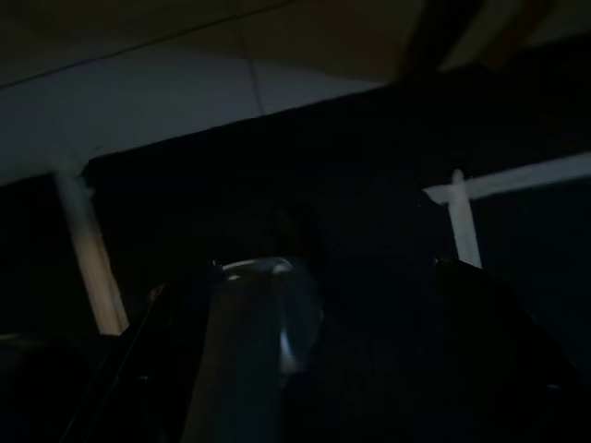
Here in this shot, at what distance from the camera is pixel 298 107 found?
62.3 centimetres

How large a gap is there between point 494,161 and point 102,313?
2.414ft

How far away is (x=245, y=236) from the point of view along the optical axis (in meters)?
0.633

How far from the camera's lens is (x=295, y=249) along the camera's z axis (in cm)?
62.4

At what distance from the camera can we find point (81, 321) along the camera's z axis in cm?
67.4

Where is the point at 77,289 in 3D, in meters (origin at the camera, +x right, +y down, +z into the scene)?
(-0.406, 0.139, 0.672)

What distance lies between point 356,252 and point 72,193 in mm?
523

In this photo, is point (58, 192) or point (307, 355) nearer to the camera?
point (307, 355)

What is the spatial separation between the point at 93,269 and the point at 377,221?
1.698ft

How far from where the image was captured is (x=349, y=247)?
61.7cm

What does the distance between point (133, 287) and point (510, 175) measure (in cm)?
67.6

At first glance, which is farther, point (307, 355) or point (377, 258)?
point (377, 258)

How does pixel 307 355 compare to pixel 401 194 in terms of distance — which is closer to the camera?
pixel 307 355

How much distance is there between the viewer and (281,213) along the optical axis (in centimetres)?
62.6

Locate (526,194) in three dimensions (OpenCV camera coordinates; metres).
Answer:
(0.375, -0.032, 0.591)

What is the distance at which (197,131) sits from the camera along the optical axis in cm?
63.9

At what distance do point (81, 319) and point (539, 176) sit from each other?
83.8 centimetres

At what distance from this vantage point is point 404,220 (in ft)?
2.000

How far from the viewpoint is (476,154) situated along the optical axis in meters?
0.599

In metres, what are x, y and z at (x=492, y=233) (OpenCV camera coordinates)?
(0.322, 0.031, 0.596)

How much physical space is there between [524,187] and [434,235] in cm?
16.4
